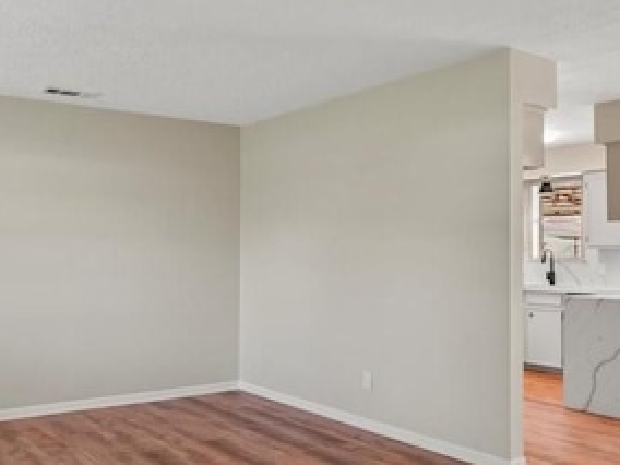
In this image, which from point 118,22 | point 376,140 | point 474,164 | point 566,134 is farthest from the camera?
point 566,134

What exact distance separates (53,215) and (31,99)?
948 millimetres

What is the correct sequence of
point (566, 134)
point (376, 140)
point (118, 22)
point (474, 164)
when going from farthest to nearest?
point (566, 134) → point (376, 140) → point (474, 164) → point (118, 22)

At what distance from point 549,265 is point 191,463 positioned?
5.42m

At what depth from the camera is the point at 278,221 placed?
5.84 meters

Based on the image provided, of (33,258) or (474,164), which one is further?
(33,258)

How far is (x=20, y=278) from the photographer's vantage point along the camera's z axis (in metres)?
4.93

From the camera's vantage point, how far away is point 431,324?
4358 mm

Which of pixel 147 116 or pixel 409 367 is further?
pixel 147 116

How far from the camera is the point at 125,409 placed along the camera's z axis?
5.24 metres

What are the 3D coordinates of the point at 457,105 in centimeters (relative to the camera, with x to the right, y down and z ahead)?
(93, -81, 427)

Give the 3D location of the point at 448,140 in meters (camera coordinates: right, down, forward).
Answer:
(0.89, -0.59, 4.32)

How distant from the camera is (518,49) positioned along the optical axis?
4.01 m

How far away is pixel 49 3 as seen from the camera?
10.5 ft

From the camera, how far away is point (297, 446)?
4304mm

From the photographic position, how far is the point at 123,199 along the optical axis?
5516mm

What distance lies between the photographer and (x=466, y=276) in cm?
415

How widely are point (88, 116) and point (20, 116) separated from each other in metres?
0.56

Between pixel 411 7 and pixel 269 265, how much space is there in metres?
3.06

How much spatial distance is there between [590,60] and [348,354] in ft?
8.64

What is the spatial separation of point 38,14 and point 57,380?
120 inches

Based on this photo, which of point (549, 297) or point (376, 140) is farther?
point (549, 297)

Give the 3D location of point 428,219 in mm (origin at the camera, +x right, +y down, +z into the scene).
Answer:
(792, -76, 4427)
